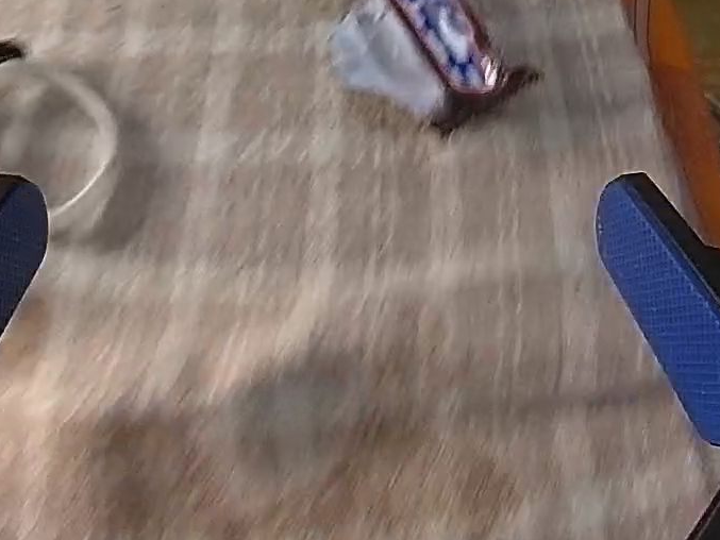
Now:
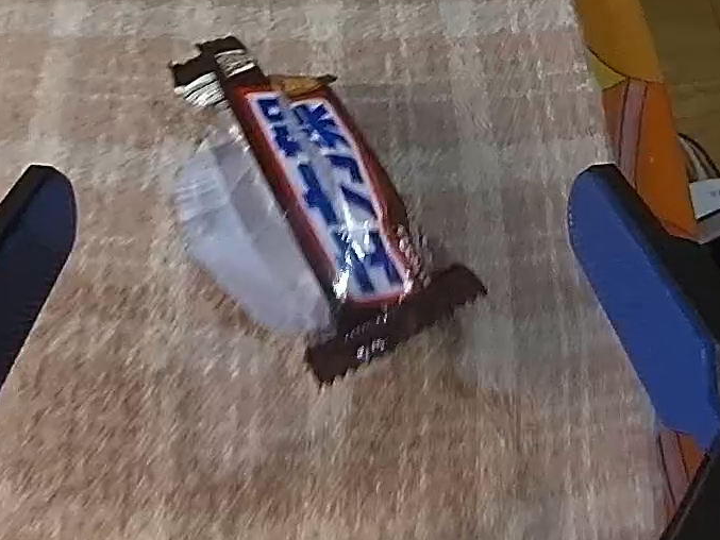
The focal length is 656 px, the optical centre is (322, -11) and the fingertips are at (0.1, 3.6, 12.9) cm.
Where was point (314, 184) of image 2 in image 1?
[428, 19]
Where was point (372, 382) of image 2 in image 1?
[474, 160]
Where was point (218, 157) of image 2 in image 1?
[359, 22]
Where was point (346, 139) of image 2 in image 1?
out of view
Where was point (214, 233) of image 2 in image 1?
[358, 70]
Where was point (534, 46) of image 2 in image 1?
out of view
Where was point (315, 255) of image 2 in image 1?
[434, 62]
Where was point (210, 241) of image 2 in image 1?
[355, 75]
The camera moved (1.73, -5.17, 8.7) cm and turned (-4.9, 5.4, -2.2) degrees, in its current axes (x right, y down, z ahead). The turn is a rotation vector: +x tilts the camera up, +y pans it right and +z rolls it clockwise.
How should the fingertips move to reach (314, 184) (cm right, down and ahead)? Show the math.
Match in image 1: (428, 19)
Lens distortion: small
With the camera's turn undone = (428, 19) rotated by (4.9, -5.4, 2.2) degrees = (365, -34)
Disparity in y = -34 - 184 = -218 px
Pixels from centre = -34 - (-11) = -23 px
Depth = (focal length * move down - pixels from centre * move ahead) / disparity = (656 * (-5.17) - (-23) * 8.7) / (-218) = (-3391.52 - (-200.1)) / (-218) = -3191.42 / (-218) = 14.6 cm
Right of the camera ~ -0.2 cm
Down from the camera ~ 4.5 cm
Offset = (right, down, depth) - fingertips = (-0.2, 4.5, 14.6) - (0.1, 3.6, 12.9) = (-0.3, 0.9, 1.7) cm
Between the fingers? maybe
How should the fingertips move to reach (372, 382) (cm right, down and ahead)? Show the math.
Match in image 1: (474, 160)
Lens distortion: too large to triangulate
Estimated depth ~ 13.5 cm
Right of the camera ~ 1.2 cm
Down from the camera ~ 9.3 cm
Offset = (right, down, depth) - fingertips = (1.2, 9.3, 13.5) - (0.1, 3.6, 12.9) = (1.1, 5.7, 0.6) cm
Between the fingers? no
